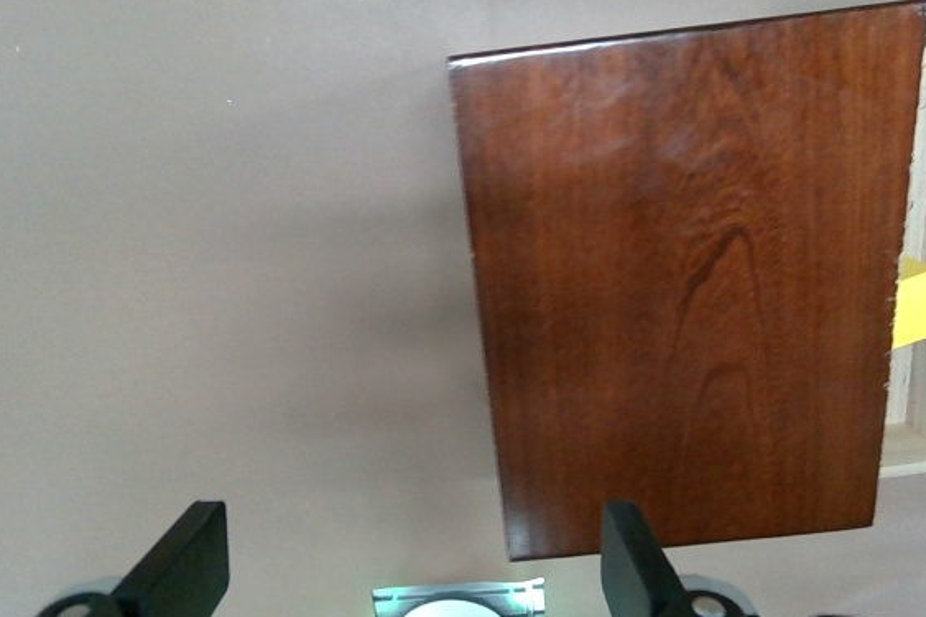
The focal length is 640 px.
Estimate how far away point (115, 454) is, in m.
0.670
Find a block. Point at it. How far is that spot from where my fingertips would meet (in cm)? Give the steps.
Where the fingertips would meet: pixel (415, 516), depth ≈ 16.4 cm
Block: pixel (920, 301), depth ≈ 43.3 cm
Ahead = object depth - fingertip depth = 43.3 - 16.4 = 26.9 cm
Right of the fingertips ≈ 32.8 cm
Down from the fingertips ≈ -4.4 cm
Total distance = √(ahead² + right² + down²) = √(26.9² + 32.8² + (-4.4)²) = 42.6 cm
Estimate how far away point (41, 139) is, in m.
0.566
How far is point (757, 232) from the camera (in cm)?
37.1
